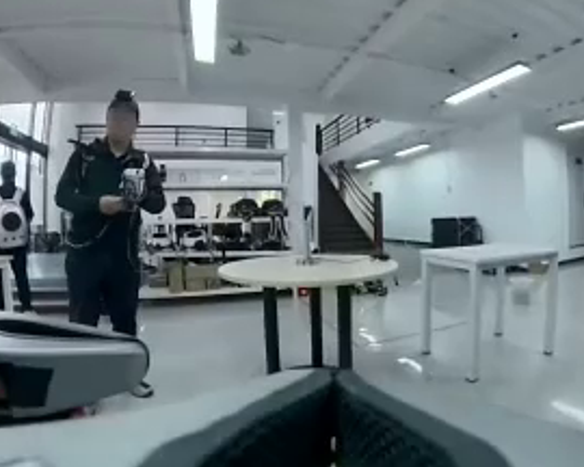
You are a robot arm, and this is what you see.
The 3D distance between pixel (254, 5) and pixel (574, 411) comes to 3.65 m.
In camera coordinates, pixel (254, 5) has a depth of 2.51 m.
From the camera's viewpoint, the farther of pixel (459, 383) and pixel (574, 411) is pixel (459, 383).
From the lens, pixel (63, 20) is about 2.44 m away.
